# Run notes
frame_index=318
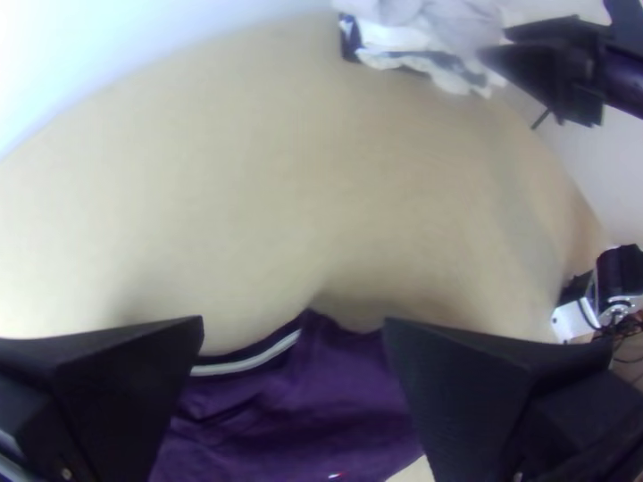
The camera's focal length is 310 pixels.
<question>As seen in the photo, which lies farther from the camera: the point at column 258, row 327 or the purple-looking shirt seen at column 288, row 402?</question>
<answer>The point at column 258, row 327.</answer>
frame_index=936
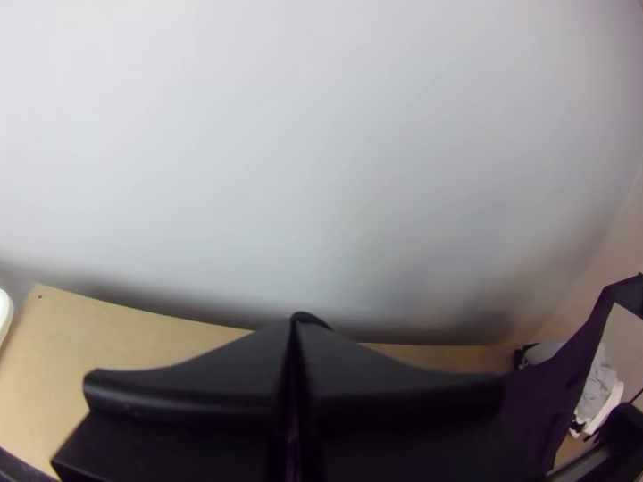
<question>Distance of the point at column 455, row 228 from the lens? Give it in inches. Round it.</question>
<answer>22 inches.</answer>
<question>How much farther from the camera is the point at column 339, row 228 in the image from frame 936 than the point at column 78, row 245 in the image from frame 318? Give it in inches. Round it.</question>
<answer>10 inches.</answer>
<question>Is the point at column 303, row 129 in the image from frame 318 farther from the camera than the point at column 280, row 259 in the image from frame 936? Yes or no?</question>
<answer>No.</answer>
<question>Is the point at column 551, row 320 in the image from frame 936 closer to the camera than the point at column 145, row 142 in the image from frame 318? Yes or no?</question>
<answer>No.</answer>
